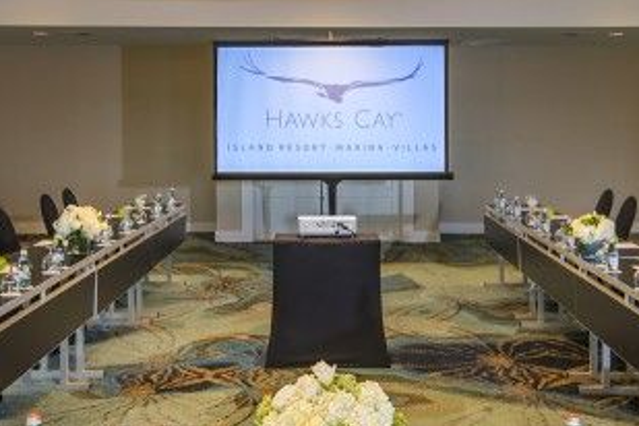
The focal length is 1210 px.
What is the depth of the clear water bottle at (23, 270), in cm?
599.2
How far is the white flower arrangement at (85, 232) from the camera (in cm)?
751.2
